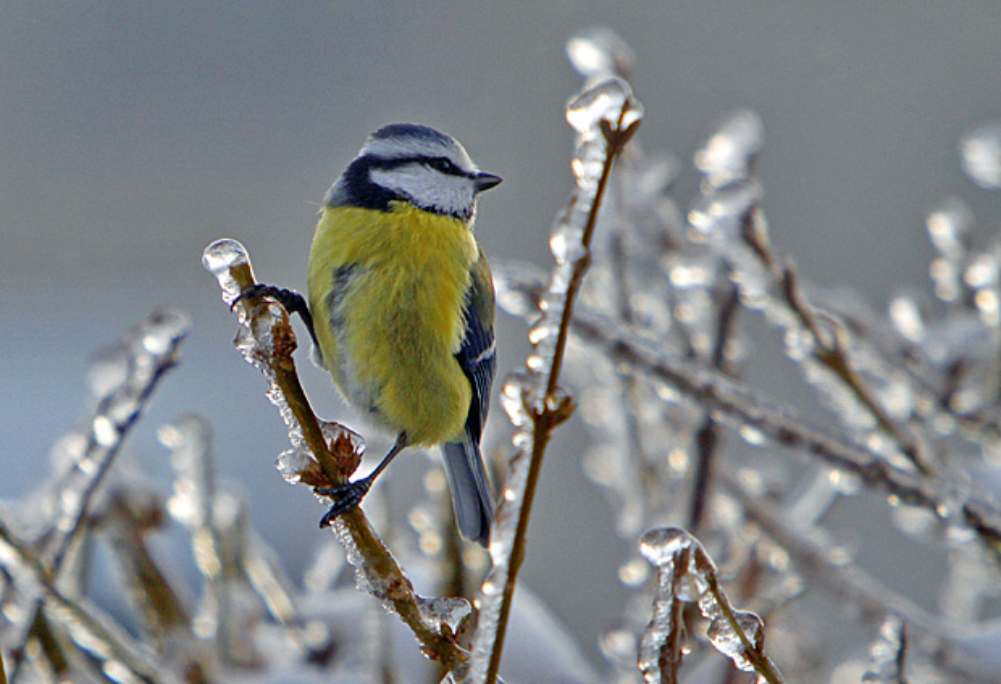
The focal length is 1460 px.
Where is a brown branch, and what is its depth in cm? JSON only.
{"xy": [335, 470], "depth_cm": 33.6}
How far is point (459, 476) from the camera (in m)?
0.480
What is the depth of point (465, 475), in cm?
48.1
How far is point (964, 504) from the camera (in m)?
0.385
